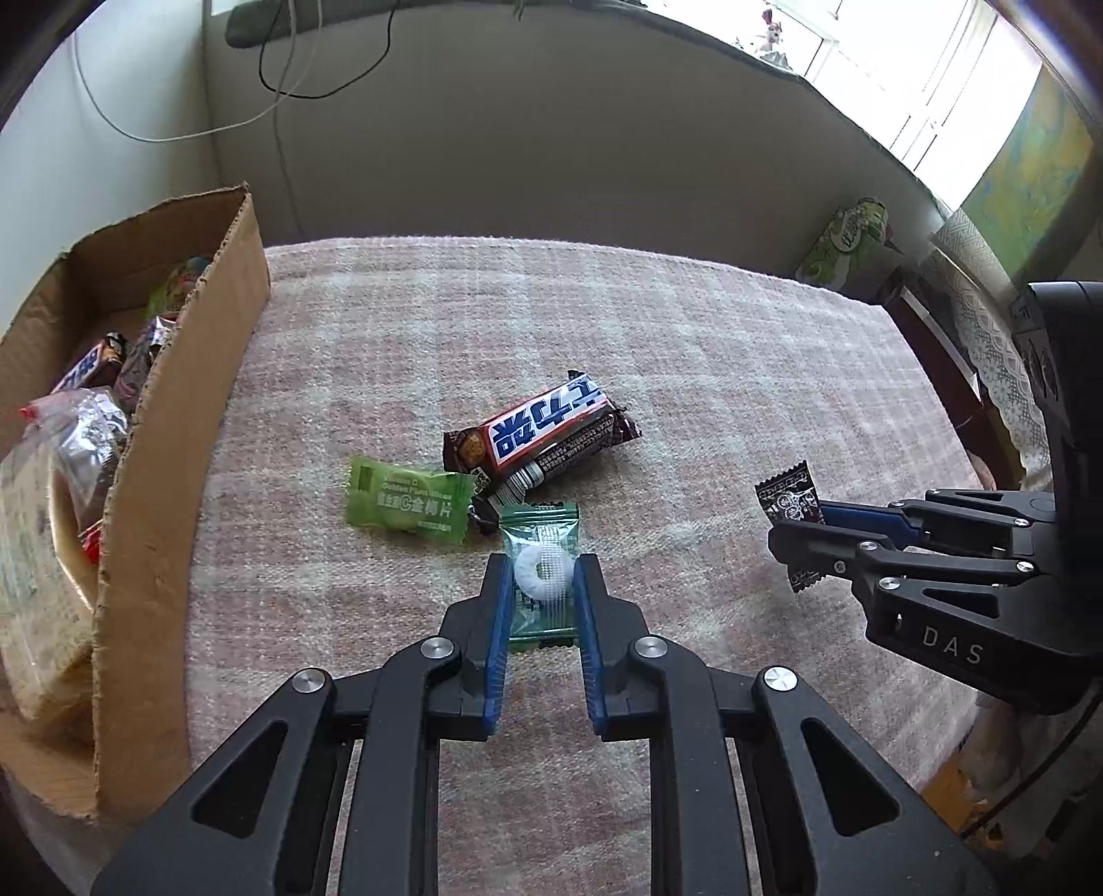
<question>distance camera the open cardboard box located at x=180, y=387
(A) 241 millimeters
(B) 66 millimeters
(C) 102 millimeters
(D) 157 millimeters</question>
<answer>(C) 102 millimeters</answer>
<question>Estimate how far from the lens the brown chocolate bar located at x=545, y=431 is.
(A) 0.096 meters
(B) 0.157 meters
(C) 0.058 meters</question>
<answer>(B) 0.157 meters</answer>
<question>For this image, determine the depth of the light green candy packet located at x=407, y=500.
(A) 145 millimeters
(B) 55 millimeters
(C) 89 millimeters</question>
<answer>(A) 145 millimeters</answer>
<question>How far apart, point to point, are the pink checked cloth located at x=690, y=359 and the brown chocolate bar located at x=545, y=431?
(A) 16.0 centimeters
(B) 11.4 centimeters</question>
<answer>(B) 11.4 centimeters</answer>
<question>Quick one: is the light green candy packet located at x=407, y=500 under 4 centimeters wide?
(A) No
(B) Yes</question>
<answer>(B) Yes</answer>
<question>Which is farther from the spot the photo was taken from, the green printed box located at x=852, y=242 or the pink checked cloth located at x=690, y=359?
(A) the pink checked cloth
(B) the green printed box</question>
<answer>(B) the green printed box</answer>
